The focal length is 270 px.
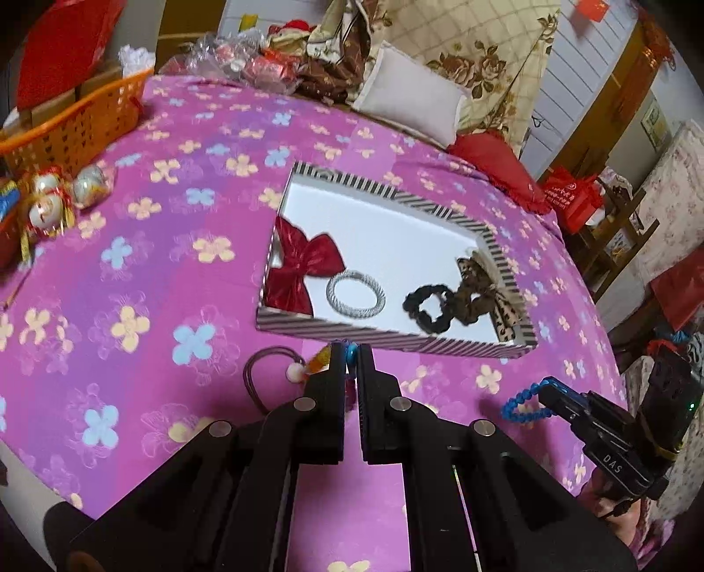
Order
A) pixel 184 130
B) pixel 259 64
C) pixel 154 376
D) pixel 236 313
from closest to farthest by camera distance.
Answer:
pixel 154 376 → pixel 236 313 → pixel 184 130 → pixel 259 64

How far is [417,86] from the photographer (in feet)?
2.549

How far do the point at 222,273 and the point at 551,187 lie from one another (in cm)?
159.3

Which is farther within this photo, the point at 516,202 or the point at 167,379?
the point at 516,202

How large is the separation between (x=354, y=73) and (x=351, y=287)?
2.863 ft

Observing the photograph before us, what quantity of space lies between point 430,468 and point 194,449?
2.43 inches

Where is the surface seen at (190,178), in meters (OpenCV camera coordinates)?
(-0.205, -0.142, 0.289)

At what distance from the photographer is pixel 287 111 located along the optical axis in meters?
0.521

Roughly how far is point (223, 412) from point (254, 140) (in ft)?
1.362

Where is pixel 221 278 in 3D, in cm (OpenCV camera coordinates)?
(-11.7, -0.9, 23.0)

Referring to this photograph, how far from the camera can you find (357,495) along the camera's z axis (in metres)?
0.160

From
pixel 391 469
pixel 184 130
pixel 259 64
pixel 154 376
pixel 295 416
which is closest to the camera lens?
pixel 295 416

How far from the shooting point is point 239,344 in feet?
0.665

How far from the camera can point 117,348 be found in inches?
6.14

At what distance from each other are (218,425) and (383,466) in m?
0.166

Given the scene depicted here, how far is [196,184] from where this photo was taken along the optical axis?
28.8 centimetres

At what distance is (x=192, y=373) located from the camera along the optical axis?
0.175 meters

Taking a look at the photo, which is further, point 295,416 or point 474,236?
point 474,236

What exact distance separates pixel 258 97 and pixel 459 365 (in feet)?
2.381

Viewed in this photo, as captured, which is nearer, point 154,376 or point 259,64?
point 154,376

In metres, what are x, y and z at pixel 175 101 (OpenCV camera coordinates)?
(-0.379, -0.410, 0.399)

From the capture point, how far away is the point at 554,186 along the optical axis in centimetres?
108.4

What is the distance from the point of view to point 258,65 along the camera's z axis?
0.612 m
